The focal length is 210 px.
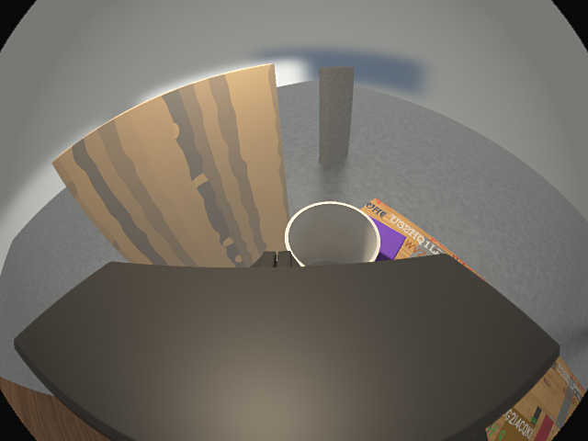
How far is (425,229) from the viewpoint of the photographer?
1.27 m

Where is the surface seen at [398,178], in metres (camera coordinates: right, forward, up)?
(0.907, 1.655, 0.363)

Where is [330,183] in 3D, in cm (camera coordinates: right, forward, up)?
(28.8, 164.0, 29.6)

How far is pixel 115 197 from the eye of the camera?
33.7cm

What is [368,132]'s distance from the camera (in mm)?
2298

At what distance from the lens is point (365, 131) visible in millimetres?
2315

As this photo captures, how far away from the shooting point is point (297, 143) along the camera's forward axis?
2.13 metres

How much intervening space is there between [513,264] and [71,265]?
3.80m

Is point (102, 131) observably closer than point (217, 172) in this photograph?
Yes

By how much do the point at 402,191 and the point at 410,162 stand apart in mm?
543

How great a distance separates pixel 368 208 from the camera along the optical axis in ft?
1.18

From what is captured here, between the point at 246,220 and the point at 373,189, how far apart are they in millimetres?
1221

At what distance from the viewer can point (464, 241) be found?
3.814 ft

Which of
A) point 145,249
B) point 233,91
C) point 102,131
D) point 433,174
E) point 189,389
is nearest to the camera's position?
point 189,389

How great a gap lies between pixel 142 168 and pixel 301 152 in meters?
1.79

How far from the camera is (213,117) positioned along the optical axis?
15.69 inches

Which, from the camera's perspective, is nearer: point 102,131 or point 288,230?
point 288,230
